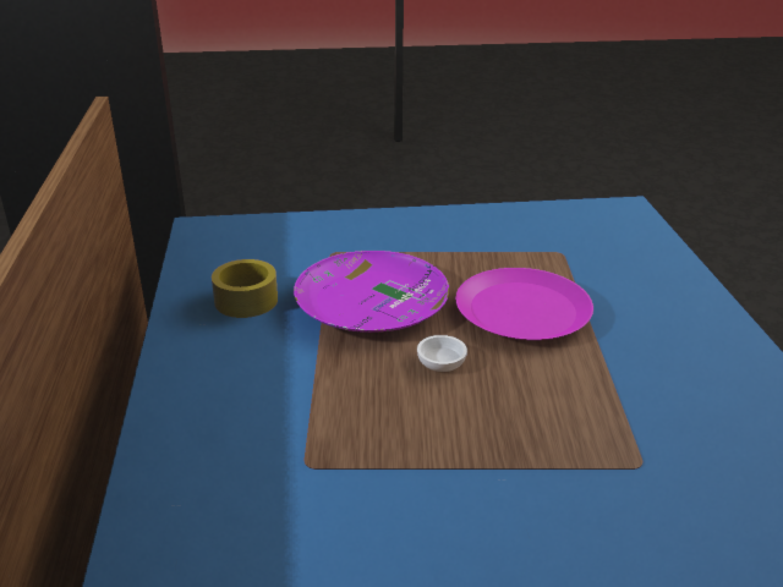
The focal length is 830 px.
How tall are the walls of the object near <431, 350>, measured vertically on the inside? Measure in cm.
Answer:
1.6
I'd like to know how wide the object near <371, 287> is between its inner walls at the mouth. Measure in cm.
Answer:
23.6
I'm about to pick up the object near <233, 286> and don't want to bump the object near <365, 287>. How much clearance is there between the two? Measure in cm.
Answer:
2.8
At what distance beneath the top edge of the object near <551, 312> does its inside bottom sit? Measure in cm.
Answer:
1.5
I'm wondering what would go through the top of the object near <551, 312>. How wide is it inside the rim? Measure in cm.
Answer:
20.3
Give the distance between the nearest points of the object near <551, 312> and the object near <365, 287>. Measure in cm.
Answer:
1.3
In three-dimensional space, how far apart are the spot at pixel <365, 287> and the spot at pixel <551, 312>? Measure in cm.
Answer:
29.5
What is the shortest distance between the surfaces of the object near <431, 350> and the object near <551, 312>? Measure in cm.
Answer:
4.8
